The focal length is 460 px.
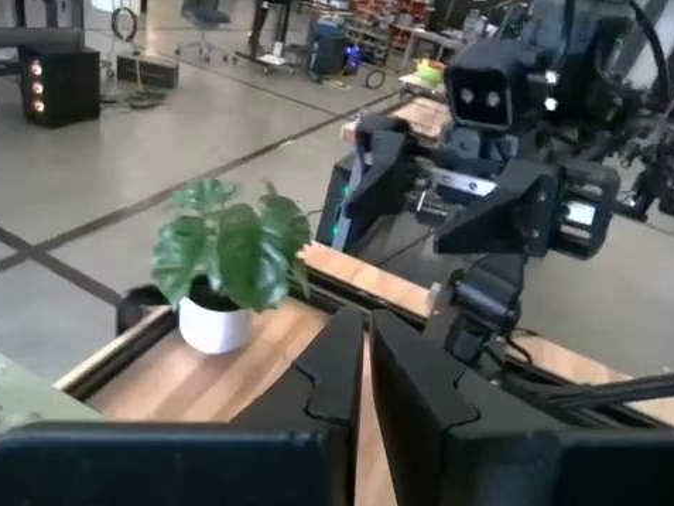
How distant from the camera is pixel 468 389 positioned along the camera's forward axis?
0.068 m

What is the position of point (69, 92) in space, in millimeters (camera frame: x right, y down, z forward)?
(-1943, -1166, 3238)

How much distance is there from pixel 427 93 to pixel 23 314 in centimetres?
196.8

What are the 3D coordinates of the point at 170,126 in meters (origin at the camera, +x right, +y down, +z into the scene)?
(-1.400, -1.059, 3.779)

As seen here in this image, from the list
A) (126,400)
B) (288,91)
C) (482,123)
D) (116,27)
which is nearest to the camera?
(482,123)

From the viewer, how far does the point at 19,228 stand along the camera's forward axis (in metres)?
2.178

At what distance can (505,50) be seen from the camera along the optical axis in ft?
0.949

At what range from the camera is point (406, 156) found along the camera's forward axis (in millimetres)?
332

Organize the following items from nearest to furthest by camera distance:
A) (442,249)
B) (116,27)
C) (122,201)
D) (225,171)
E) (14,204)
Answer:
(442,249)
(14,204)
(122,201)
(225,171)
(116,27)

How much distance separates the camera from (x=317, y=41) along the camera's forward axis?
18.217ft

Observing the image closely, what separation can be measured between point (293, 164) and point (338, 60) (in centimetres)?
264.9

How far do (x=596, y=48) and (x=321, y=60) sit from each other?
5.805 meters

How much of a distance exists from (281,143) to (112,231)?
2003mm

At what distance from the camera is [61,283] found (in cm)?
193.2

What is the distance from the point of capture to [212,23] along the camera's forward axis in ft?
18.278

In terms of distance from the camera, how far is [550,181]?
0.850 ft

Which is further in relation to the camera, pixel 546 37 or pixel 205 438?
pixel 546 37

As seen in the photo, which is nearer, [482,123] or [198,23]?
[482,123]

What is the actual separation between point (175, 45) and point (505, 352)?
224.35 inches

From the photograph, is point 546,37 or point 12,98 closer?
point 546,37

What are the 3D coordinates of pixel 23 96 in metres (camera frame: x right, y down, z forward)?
(-2.261, -1.125, 3.190)

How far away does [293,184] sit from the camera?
130.59 inches

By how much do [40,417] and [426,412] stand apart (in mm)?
335
